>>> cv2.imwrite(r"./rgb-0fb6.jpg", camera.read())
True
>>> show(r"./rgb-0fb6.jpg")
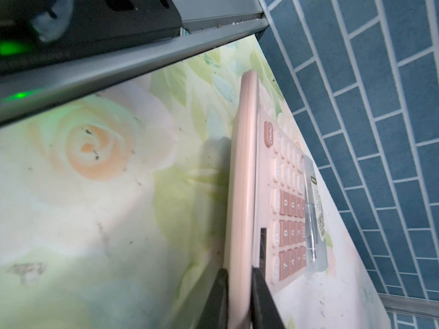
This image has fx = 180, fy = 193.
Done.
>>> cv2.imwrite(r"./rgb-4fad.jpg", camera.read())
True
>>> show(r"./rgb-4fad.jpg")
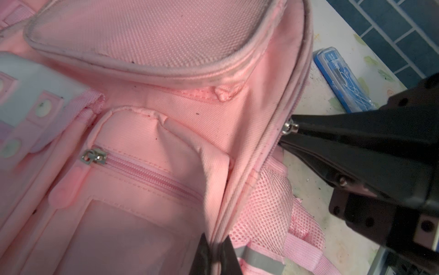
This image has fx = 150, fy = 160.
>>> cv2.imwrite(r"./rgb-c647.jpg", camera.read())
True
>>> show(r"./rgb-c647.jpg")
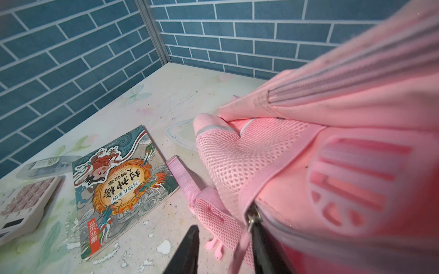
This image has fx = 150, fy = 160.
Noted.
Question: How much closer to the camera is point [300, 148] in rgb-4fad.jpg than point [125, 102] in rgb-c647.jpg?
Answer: 42.3 cm.

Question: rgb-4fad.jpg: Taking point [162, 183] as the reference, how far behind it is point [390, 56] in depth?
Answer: 30.1 cm.

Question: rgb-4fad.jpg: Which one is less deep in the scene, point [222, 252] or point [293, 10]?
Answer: Point [222, 252].

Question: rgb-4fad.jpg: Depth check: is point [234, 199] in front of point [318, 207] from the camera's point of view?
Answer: Yep.

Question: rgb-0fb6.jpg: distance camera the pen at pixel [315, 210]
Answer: 20.7 cm.

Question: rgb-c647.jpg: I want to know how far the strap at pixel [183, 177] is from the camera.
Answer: 30.3 cm.

